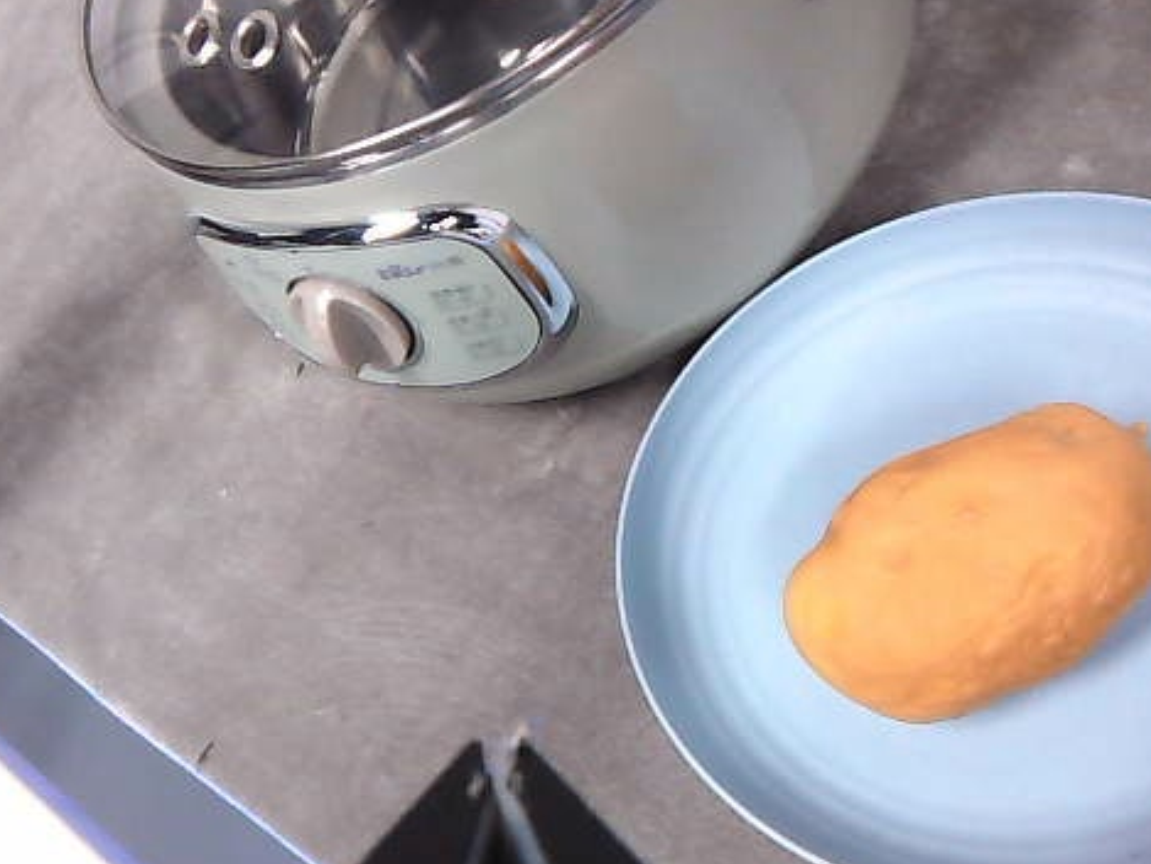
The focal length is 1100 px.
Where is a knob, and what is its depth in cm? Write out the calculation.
Position in the image: (357, 332)
Opposite edges: (291, 306), (411, 350)
Apparent span = sqrt((411 - 291)**2 + (350 - 306)**2) = 128 px
Actual span ~ 3.9 cm
Depth = focal length * actual span / apparent span = 1100 * 3.9 / 128 = 33.5 cm
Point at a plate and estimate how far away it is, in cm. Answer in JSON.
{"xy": [1103, 791], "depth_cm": 27.1}
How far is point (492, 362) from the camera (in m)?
0.331
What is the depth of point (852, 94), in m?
0.317
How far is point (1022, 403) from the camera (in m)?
0.316
